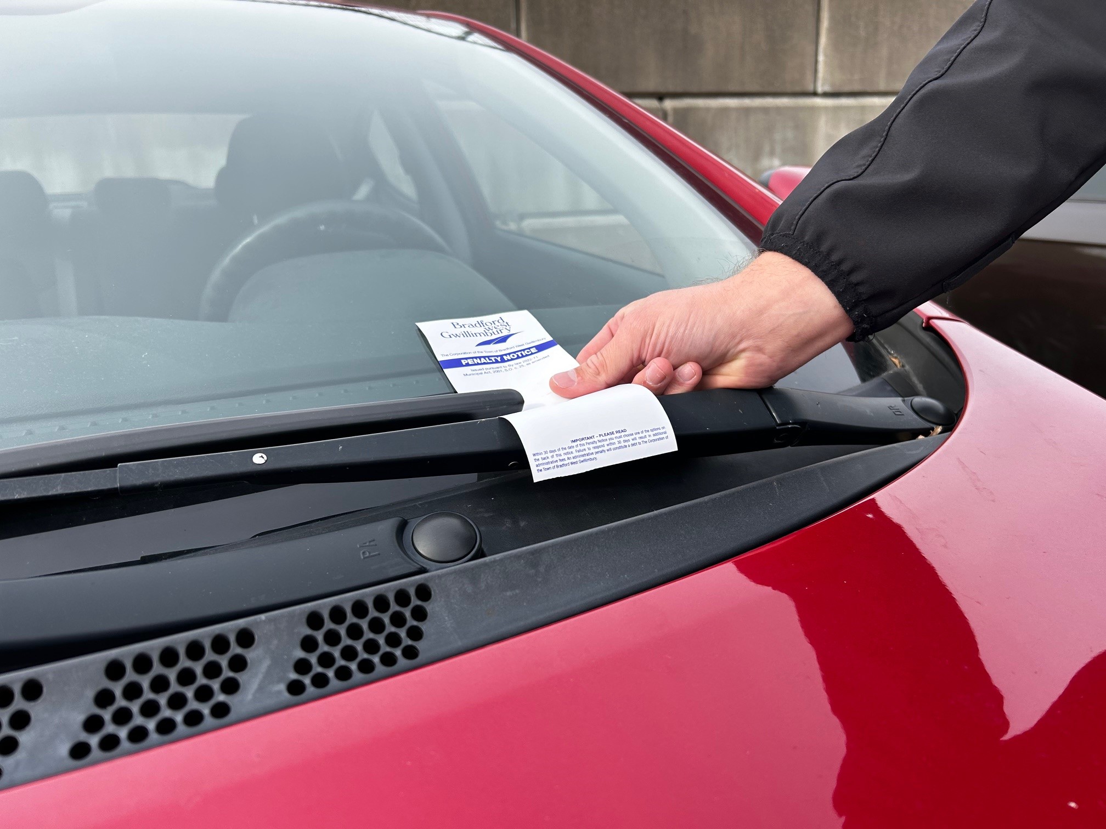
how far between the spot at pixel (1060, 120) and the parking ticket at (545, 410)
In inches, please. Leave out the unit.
15.8
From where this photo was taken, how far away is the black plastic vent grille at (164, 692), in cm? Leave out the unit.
59.8
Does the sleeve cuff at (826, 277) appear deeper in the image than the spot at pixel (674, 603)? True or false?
True
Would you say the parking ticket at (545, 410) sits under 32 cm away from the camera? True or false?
False
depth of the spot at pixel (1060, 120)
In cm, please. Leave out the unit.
82.3
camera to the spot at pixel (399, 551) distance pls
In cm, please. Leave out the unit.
67.0
